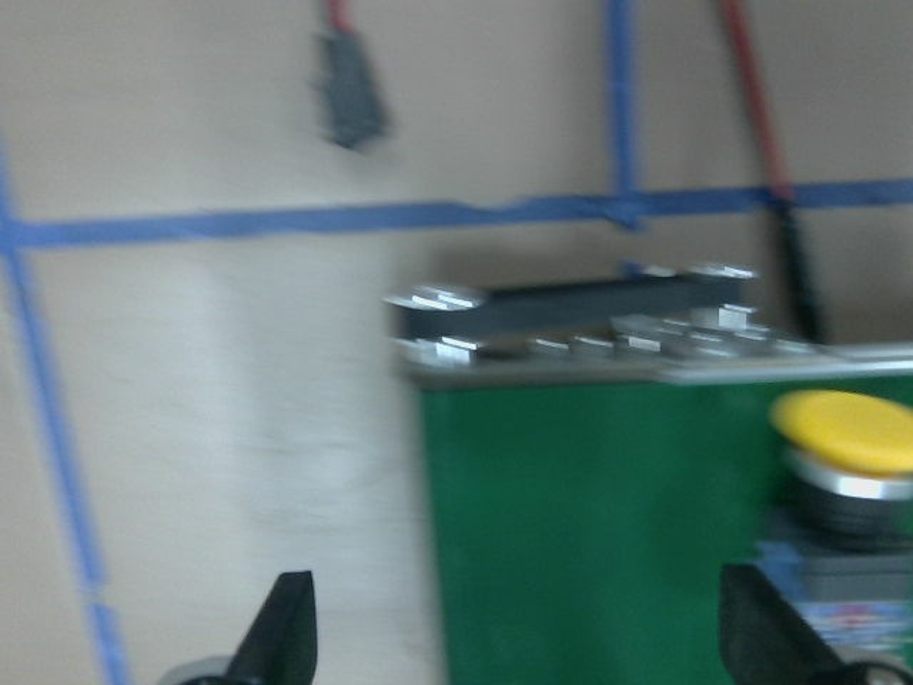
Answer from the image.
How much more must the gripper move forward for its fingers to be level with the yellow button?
0.046 m.

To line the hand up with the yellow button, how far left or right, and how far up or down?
0.110 m to the right / 0.025 m up.

